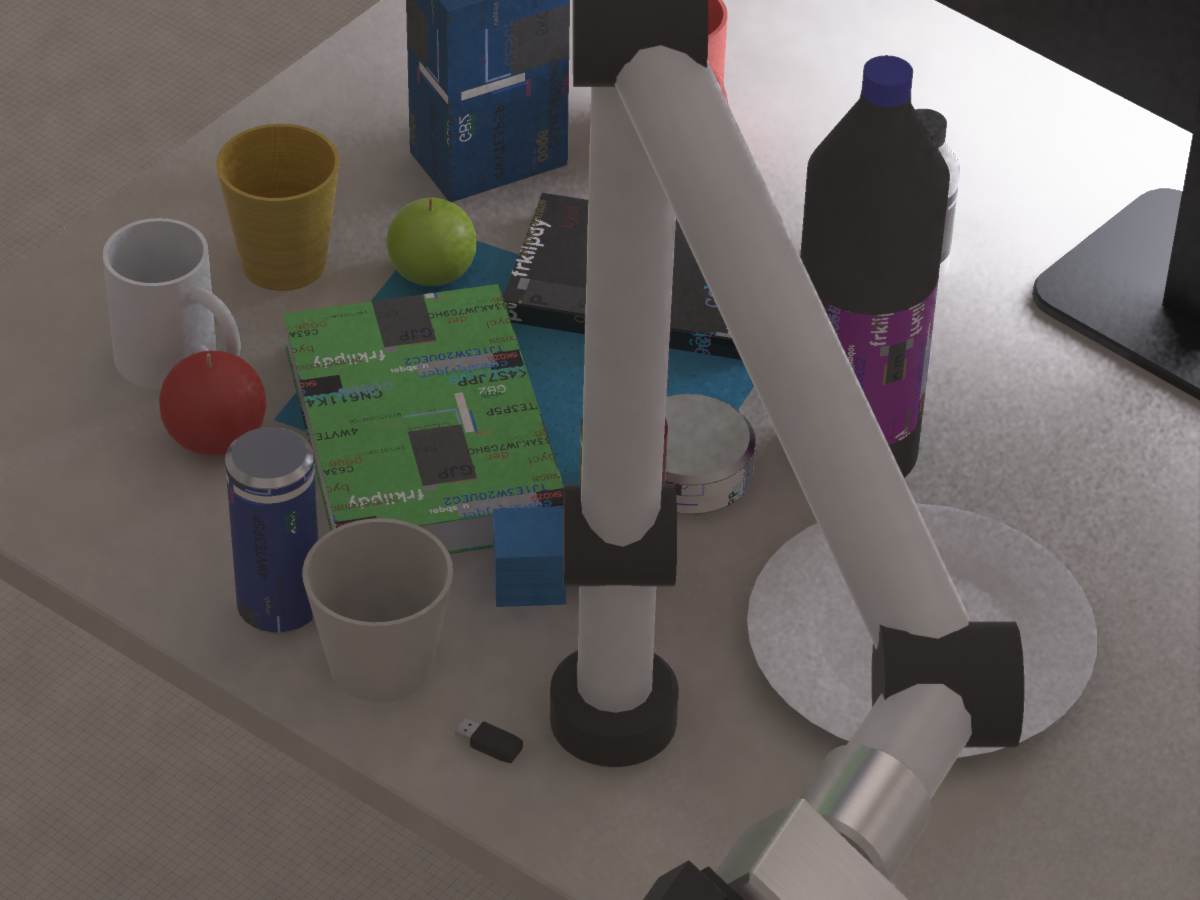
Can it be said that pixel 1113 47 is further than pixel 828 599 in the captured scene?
Yes

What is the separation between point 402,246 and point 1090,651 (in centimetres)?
56.0

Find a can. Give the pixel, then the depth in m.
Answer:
(707, 453), 2.165 m

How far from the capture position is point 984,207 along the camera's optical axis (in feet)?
7.89

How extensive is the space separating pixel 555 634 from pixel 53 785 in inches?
38.36

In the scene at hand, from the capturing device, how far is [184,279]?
2.19 metres

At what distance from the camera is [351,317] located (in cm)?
226.2

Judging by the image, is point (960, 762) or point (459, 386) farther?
point (459, 386)

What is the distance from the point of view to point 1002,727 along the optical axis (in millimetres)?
1540

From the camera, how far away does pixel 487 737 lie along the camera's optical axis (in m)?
2.02

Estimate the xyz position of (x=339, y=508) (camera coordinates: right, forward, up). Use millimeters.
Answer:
(-165, 2129, -37)

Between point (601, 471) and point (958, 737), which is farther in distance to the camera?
point (601, 471)

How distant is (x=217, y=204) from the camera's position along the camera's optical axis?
2.39 metres

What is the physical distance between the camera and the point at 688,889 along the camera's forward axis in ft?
4.69

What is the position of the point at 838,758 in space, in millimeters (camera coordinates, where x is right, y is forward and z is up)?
(107, 1501, -138)

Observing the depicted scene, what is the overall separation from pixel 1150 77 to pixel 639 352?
0.62 m

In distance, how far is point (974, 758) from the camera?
6.651 ft

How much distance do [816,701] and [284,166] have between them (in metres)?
0.57

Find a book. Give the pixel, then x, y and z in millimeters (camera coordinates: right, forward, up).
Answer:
[422,413], at (-116, 2195, 24)
